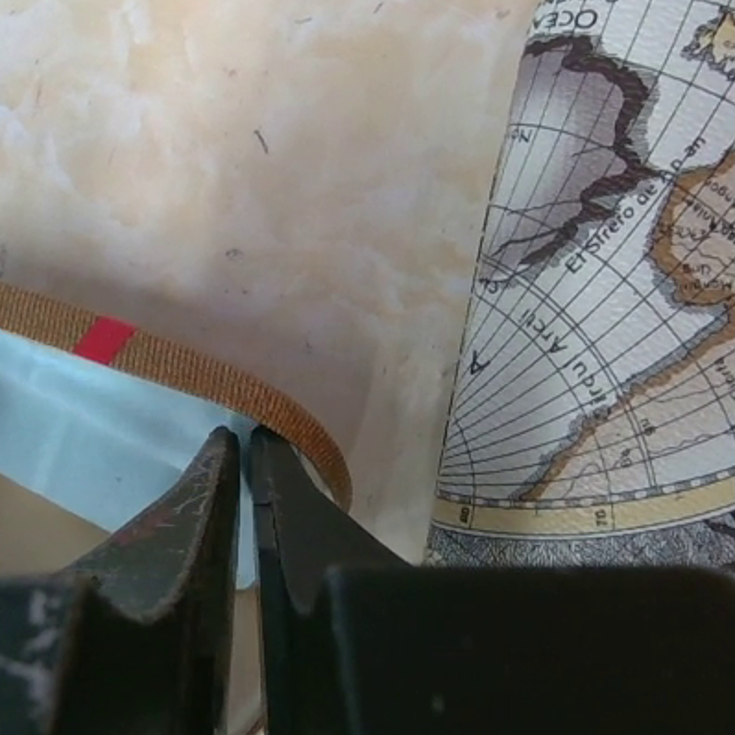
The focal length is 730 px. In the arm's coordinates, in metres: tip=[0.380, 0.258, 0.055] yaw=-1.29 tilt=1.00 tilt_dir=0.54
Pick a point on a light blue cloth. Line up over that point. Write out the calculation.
Light blue cloth: at (93, 438)
Spot straight below the gripper: (307, 433)
Gap right in the picture ≈ -0.050 m
Gap up in the picture ≈ -0.001 m
Picture right, in the arm's axes = (cos(yaw), sin(yaw)) = (cos(-1.29), sin(-1.29)) = (0.277, -0.961)
Picture up, in the arm's axes = (-sin(yaw), cos(yaw)) = (0.961, 0.277)
Move = gap right × picture right + gap up × picture up = -0.050 × (0.277, -0.961) + (-0.001) × (0.961, 0.277) = (-0.015, 0.048) m
Goal = tip + move = (0.380, 0.258) + (-0.015, 0.048) = (0.365, 0.306) m
Distance to move = √((-0.015)² + 0.048²) = 0.050 m
Lined up before the move (within 0.02 m)? 0.050 ≥ 0.02, so no
